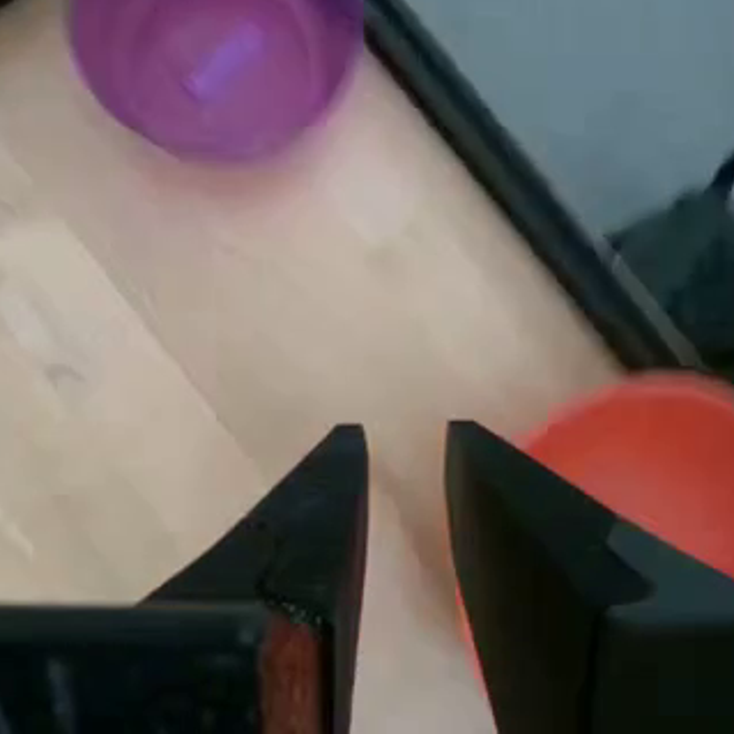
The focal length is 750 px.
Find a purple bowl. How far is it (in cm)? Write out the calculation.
Pixel: (217, 21)
Endpoints: (70, 34), (362, 34)
Apparent size = 362 - 70 = 292 px
True size ~ 12.4 cm
Distance = focal length * true size / apparent size = 750 * 12.4 / 292 = 31.8 cm
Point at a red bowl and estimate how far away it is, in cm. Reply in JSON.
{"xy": [696, 509], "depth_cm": 31.1}
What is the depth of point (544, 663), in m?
0.070
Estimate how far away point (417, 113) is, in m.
0.342
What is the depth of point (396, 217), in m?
0.339
